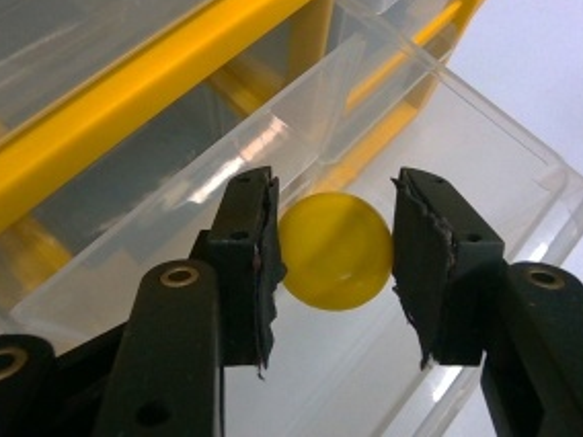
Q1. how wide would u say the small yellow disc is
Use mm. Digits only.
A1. 23

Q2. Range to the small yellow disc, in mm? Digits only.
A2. 89

